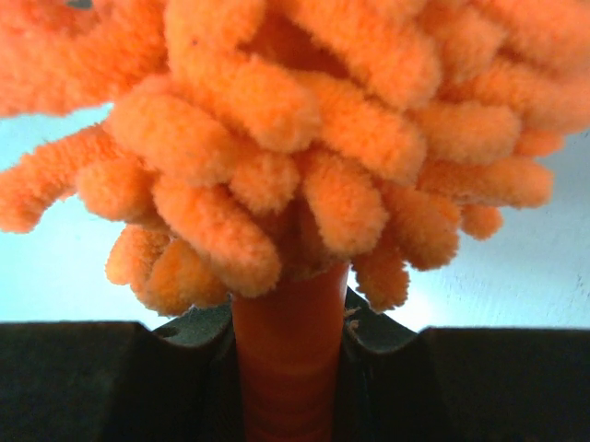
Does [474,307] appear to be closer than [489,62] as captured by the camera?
No

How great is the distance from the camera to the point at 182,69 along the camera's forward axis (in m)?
0.052

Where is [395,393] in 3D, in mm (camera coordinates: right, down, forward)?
(13, 22, 47)

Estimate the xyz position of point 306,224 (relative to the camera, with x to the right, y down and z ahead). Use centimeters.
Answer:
(0.2, 0.0, 6.2)

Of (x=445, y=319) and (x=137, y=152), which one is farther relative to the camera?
(x=445, y=319)

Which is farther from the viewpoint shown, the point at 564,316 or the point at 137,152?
the point at 564,316

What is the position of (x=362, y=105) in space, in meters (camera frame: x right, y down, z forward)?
(0.010, -0.018, 0.054)

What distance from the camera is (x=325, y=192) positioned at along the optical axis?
5.7cm

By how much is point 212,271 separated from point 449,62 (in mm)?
49

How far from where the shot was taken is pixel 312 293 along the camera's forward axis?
2.93 inches

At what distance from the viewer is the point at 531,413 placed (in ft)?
0.109

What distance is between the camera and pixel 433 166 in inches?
2.52

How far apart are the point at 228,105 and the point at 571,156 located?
24.2 cm

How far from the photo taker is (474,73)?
0.056 m

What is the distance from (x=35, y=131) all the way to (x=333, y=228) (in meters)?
0.325

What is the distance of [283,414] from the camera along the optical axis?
8.9cm

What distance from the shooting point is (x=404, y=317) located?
0.838ft

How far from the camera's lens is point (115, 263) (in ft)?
0.236

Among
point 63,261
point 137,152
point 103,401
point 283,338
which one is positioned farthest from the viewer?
point 63,261

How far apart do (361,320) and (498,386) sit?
0.057 meters

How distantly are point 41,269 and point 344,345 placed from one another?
1.083 ft

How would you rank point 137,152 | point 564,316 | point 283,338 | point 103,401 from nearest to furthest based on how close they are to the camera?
point 103,401 → point 137,152 → point 283,338 → point 564,316

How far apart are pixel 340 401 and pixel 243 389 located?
2.4cm
